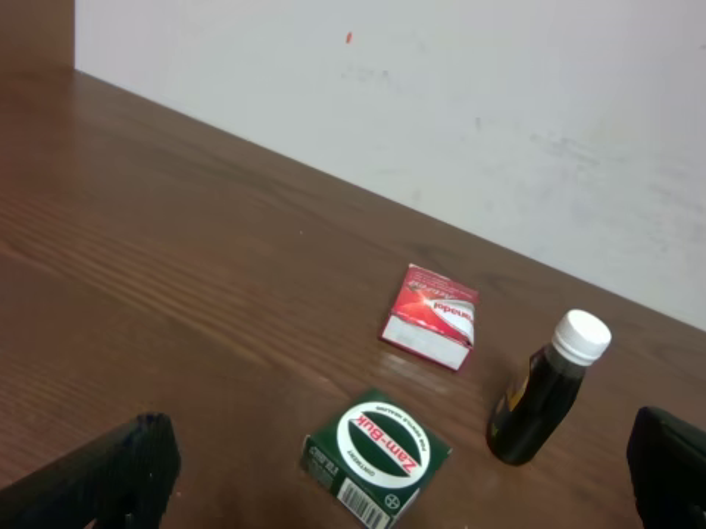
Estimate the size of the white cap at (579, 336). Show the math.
Actual size ≈ 2.9 cm
Opposite edges: (560, 322), (602, 353)
Size in the image = √((602 - 560)² + (353 - 322)²) = 52 px
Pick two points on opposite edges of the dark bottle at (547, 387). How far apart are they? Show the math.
Actual size ≈ 3.3 cm
Opposite edges: (528, 373), (571, 405)
Size in the image = √((571 - 528)² + (405 - 373)²) = 54 px
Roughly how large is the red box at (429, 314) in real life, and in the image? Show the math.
Actual size ≈ 6.4 cm
Opposite edges: (396, 301), (472, 333)
Size in the image = √((472 - 396)² + (333 - 301)²) = 82 px
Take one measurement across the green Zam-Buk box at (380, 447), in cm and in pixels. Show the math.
Actual size ≈ 6.1 cm
Opposite edges: (336, 496), (410, 416)
Size in the image = √((410 - 336)² + (496 - 416)²) = 109 px
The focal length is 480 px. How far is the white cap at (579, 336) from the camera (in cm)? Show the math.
Depth = focal length · actual size / size in the image = 480 · 2.9 / 52 = 26.8 cm
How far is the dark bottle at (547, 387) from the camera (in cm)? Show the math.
Depth = focal length · actual size / size in the image = 480 · 3.3 / 54 = 29.3 cm
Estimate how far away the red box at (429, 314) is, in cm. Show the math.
Depth = focal length · actual size / size in the image = 480 · 6.4 / 82 = 37.5 cm
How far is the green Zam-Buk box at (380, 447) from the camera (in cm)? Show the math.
Depth = focal length · actual size / size in the image = 480 · 6.1 / 109 = 26.9 cm
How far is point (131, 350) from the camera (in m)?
0.295
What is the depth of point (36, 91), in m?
0.542
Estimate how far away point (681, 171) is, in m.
0.519
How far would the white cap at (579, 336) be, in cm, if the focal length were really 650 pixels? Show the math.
Depth = focal length · actual size / size in the image = 650 · 2.9 / 52 = 36.2 cm
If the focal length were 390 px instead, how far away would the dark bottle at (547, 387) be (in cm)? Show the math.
Depth = focal length · actual size / size in the image = 390 · 3.3 / 54 = 23.8 cm
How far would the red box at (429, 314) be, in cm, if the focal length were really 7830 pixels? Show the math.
Depth = focal length · actual size / size in the image = 7830 · 6.4 / 82 = 611.1 cm
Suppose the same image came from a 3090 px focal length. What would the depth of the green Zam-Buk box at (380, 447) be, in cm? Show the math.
Depth = focal length · actual size / size in the image = 3090 · 6.1 / 109 = 172.9 cm
